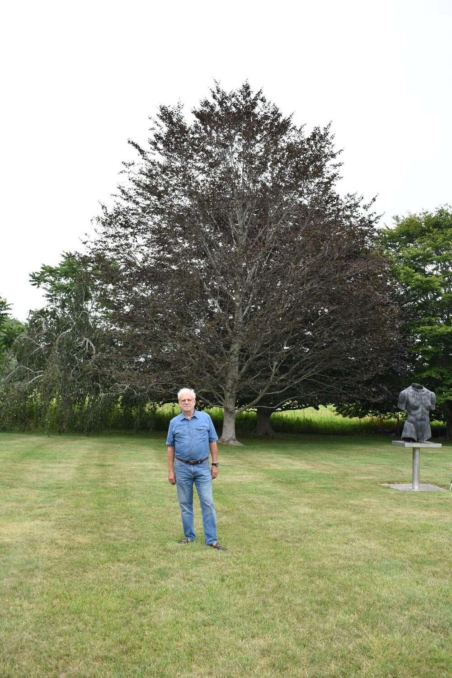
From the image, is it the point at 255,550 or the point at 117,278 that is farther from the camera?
the point at 117,278

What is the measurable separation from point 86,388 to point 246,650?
710 inches

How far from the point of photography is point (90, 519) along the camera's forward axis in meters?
6.93

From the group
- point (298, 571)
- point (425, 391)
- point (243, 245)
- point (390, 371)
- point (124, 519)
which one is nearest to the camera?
point (298, 571)

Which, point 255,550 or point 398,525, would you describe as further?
point 398,525

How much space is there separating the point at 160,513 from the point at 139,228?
1469 cm

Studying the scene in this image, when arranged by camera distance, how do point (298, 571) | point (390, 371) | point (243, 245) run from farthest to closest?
point (390, 371) > point (243, 245) > point (298, 571)

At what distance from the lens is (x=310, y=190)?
2011 centimetres

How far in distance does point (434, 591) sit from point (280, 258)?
14447 millimetres

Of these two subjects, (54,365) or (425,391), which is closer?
(425,391)

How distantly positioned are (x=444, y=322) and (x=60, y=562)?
24432mm

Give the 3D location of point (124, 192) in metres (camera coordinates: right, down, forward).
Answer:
(-3.90, -5.62, 21.06)

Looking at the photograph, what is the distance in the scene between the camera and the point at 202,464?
6051 mm

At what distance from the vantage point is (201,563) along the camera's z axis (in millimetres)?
5230

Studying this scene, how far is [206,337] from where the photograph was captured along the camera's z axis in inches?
699

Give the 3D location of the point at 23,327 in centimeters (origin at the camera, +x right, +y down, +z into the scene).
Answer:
(-1111, -61, 3003)

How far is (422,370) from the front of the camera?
2586 centimetres

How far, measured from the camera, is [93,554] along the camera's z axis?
5.40 metres

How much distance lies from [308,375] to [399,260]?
10.3 metres

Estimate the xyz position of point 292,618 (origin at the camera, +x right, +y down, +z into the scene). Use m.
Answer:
(0.47, 2.01, 3.93)

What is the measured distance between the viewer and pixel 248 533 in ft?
21.1

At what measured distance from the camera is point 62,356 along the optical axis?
810 inches

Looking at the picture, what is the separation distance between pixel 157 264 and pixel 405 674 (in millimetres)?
17577
